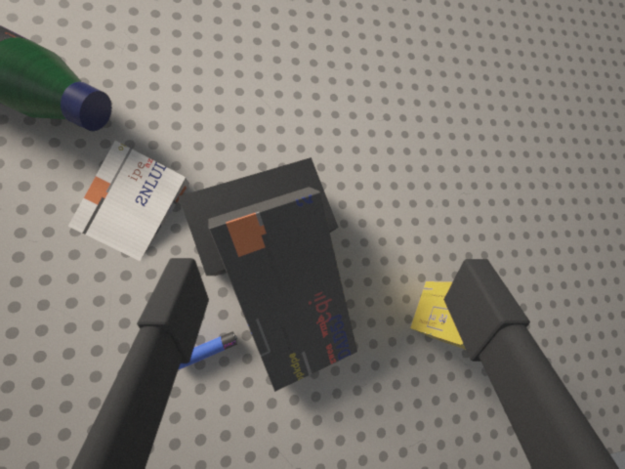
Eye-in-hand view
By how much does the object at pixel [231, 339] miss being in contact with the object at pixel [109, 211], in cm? 8 centimeters
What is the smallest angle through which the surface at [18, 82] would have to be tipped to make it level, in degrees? 37 deg
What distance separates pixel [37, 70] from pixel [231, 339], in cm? 22 centimeters
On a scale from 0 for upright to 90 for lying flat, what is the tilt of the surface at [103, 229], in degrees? 79 deg
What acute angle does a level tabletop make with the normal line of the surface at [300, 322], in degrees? 63 deg
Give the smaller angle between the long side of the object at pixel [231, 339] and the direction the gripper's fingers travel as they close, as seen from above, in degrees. 22 deg
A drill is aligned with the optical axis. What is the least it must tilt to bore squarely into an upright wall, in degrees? 76 deg
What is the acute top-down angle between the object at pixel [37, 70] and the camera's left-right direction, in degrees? 24 deg
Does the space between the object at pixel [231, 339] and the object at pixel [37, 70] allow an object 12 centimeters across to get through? yep
